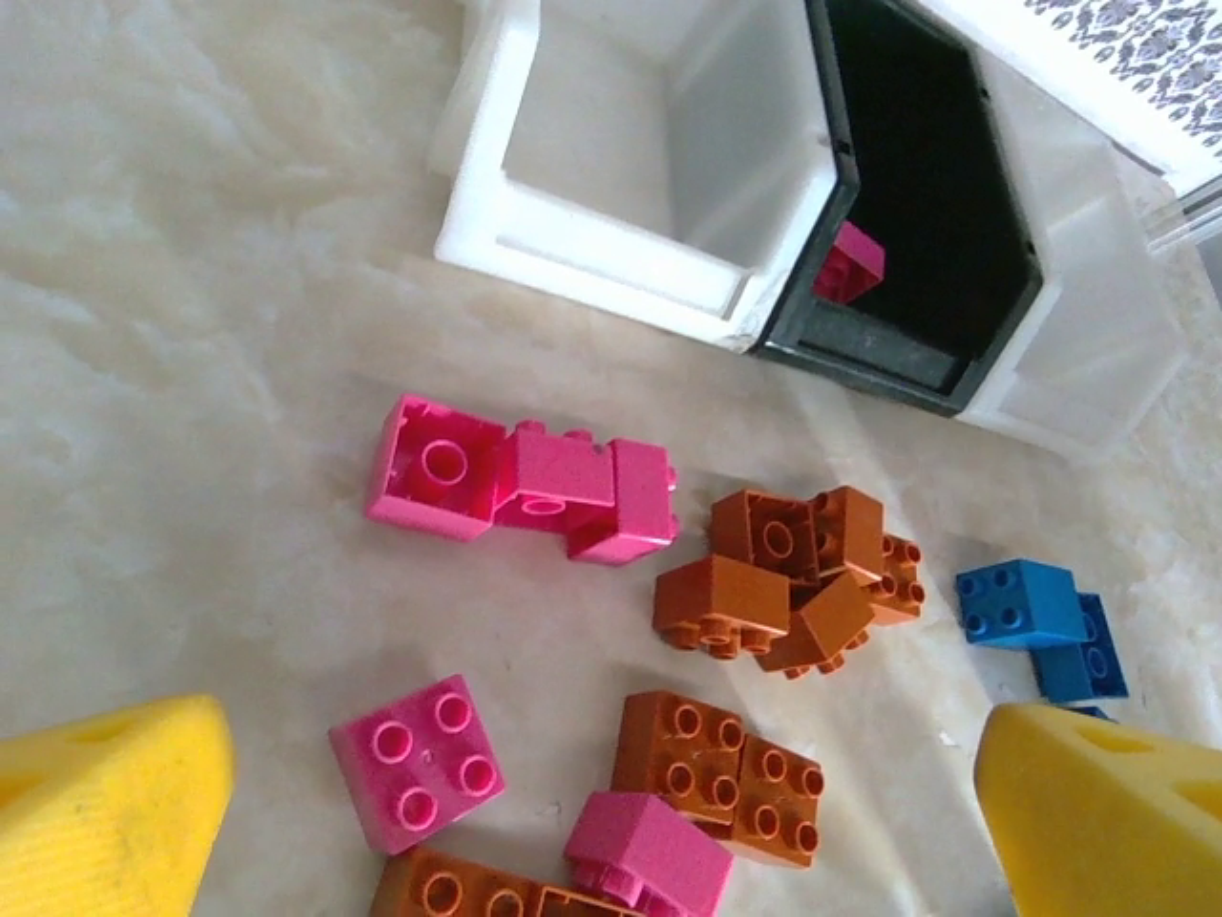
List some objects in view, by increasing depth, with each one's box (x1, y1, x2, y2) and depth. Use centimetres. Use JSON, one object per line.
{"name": "pink toy brick", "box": [328, 674, 504, 856], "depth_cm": 17.9}
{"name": "pink toy brick", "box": [565, 793, 733, 917], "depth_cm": 18.7}
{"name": "pink toy brick", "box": [367, 395, 506, 541], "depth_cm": 20.8}
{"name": "pink toy brick", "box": [495, 420, 615, 533], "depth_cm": 21.1}
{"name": "brown toy brick", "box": [611, 692, 745, 823], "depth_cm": 21.7}
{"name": "brown toy brick", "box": [701, 736, 823, 867], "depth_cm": 22.0}
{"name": "pink toy brick", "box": [567, 439, 680, 565], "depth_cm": 22.3}
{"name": "brown toy brick", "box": [653, 556, 789, 659], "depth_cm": 22.8}
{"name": "brown toy brick", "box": [758, 573, 873, 678], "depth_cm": 24.9}
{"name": "brown toy brick", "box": [708, 489, 819, 581], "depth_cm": 26.7}
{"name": "brown toy brick", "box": [811, 487, 884, 586], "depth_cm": 26.9}
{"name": "brown toy brick", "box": [867, 535, 926, 627], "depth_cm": 28.6}
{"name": "blue toy brick", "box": [955, 560, 1086, 650], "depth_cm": 31.2}
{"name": "pink toy brick", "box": [813, 222, 886, 304], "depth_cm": 32.9}
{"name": "blue toy brick", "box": [1031, 594, 1128, 703], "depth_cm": 33.1}
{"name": "translucent plastic bin", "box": [430, 0, 855, 350], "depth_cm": 33.5}
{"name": "black plastic bin", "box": [756, 0, 1043, 415], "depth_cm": 35.5}
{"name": "white plastic bin", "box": [959, 53, 1186, 460], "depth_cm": 40.2}

